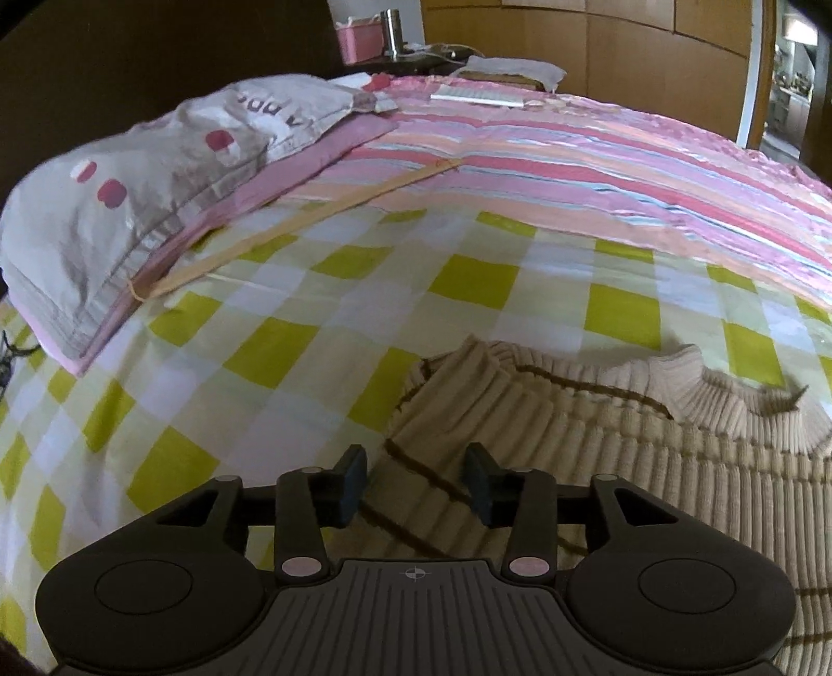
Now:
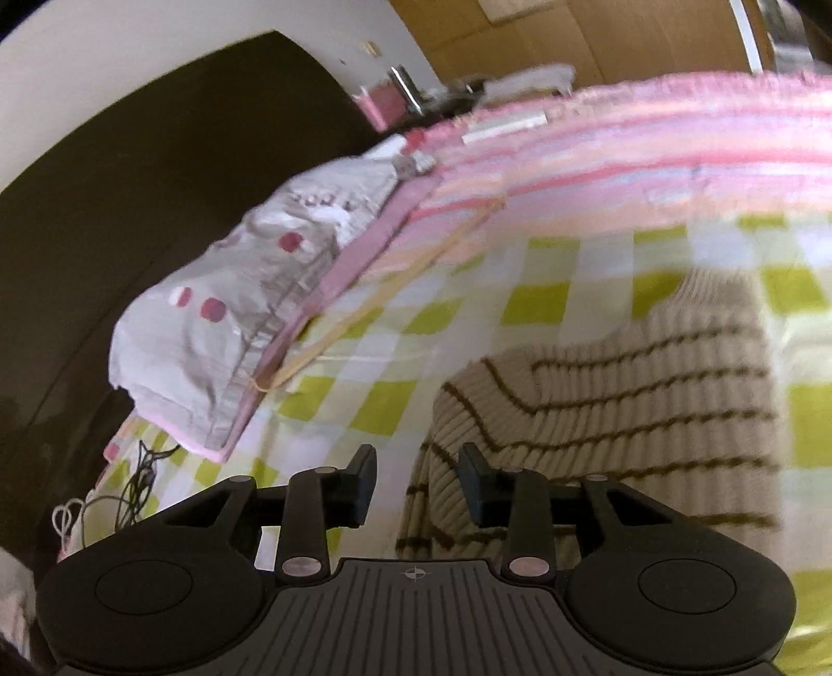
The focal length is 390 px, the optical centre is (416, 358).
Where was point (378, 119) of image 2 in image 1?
[351, 53]
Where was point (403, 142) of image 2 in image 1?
[368, 81]
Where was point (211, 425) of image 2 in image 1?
[75, 328]
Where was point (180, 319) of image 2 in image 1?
[75, 195]
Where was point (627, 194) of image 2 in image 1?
[594, 202]
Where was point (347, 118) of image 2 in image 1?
[320, 41]
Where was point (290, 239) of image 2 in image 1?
[219, 138]
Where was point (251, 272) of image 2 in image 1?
[166, 161]
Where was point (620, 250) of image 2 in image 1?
[578, 253]
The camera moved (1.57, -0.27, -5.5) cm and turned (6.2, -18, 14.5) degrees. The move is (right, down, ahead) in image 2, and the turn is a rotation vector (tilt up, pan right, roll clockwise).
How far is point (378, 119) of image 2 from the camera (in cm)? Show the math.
Match in image 1: (351, 53)
Lens distortion: too large to triangulate
Depth by eye ≈ 118.5 cm
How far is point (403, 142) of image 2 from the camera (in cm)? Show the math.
Match in image 1: (368, 81)
Lens distortion: too large to triangulate
Depth by eye ≈ 100.8 cm
